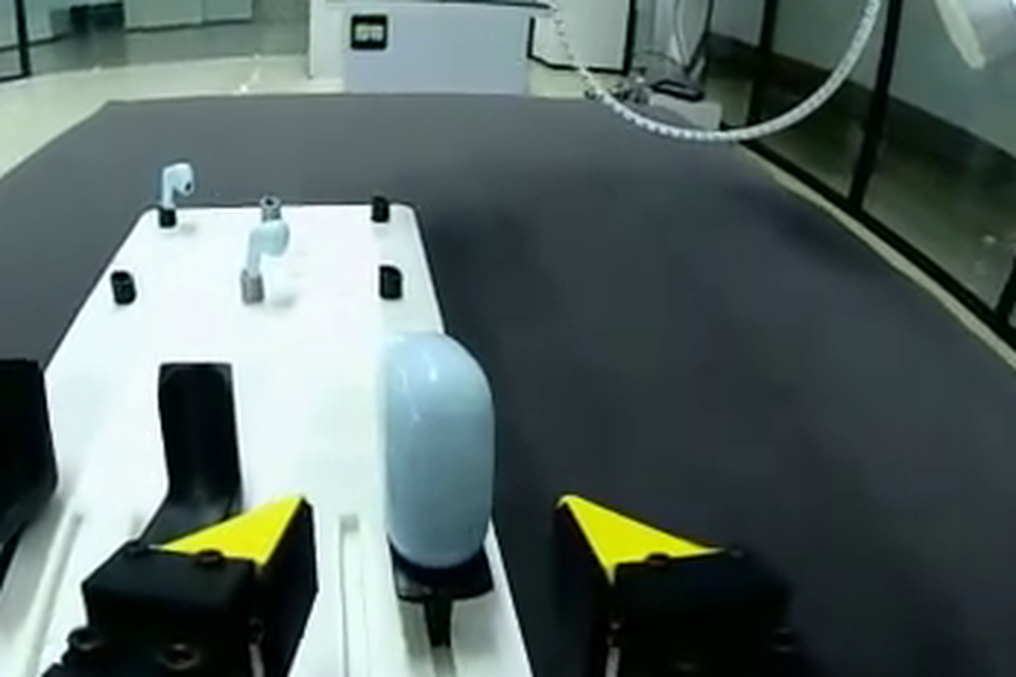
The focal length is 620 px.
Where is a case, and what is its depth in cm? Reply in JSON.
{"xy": [440, 441], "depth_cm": 11.0}
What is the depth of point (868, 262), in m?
0.351
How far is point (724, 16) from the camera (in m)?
3.520
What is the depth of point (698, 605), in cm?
7.1
